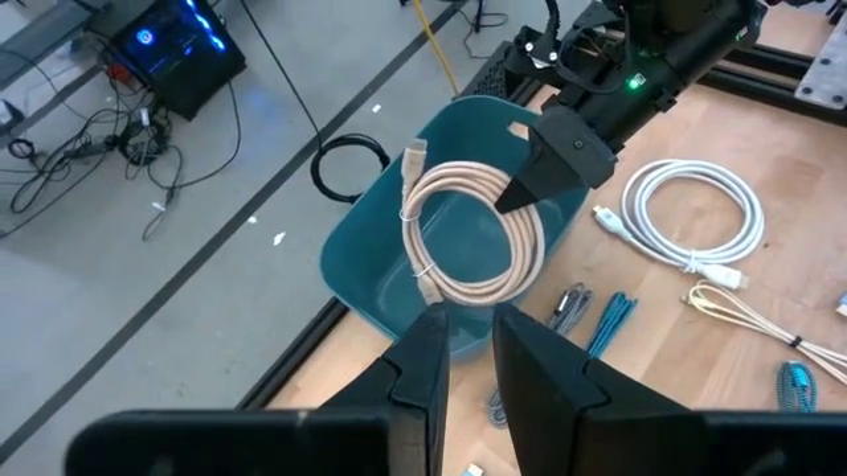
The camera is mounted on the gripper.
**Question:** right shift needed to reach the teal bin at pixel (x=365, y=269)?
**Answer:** Nope.

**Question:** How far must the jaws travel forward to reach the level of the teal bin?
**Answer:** 35.6 cm.

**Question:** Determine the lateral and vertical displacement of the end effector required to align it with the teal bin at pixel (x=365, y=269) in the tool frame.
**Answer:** 8.2 cm left / 14.2 cm down.

